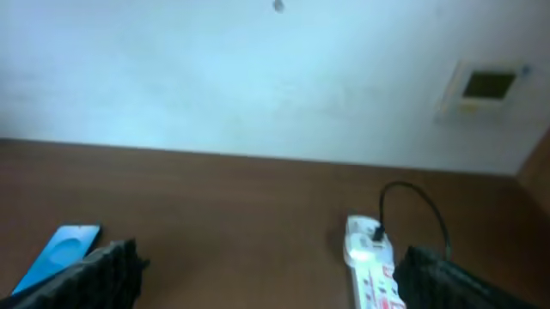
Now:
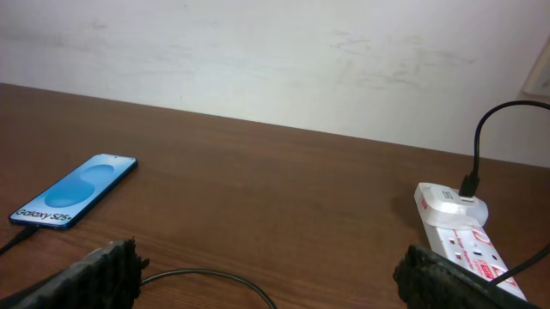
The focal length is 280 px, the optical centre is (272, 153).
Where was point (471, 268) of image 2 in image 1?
[375, 307]
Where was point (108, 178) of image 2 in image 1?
[77, 255]
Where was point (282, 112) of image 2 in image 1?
[232, 143]
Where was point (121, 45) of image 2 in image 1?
[61, 94]
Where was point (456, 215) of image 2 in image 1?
[368, 260]
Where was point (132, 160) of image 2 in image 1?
[97, 227]
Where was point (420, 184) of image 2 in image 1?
[349, 220]
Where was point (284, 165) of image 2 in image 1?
[236, 207]
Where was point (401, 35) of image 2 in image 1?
[331, 76]
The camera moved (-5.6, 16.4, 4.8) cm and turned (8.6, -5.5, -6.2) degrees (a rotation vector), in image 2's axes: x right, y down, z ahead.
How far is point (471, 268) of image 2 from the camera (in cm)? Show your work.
Match in image 1: (375, 307)
Lens distortion: small
Corrected for the turn = (375, 307) rotated by (-8.6, 5.5, 6.2) degrees = (397, 389)
Parallax in y = 389 − 268 = 121 px
Pixels from centre = 389 − 153 = 236 px
Depth = (focal length × move down − pixels from centre × move ahead) ÷ parallax = (280 × 16.4 − 236 × 4.8) ÷ 121 = (4592 − 1132.8) ÷ 121 = 3459.2 ÷ 121 = 28.6 cm
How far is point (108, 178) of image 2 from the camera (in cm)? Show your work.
Match in image 1: (77, 255)
Lens distortion: small
Corrected for the turn = (77, 255) rotated by (-8.6, 5.5, 6.2) degrees = (92, 276)
Parallax in y = 276 − 178 = 98 px
Pixels from centre = 276 − 153 = 123 px
Depth = (focal length × move down − pixels from centre × move ahead) ÷ parallax = (280 × 16.4 − 123 × 4.8) ÷ 98 = (4592 − 590.4) ÷ 98 = 4001.6 ÷ 98 = 40.8 cm
